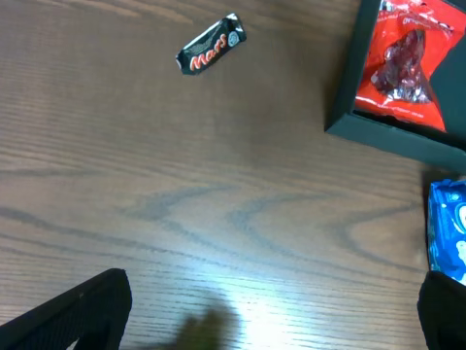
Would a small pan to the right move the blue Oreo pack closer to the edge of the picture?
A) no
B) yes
A
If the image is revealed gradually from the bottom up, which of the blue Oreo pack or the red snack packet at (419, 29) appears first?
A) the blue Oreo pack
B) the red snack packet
A
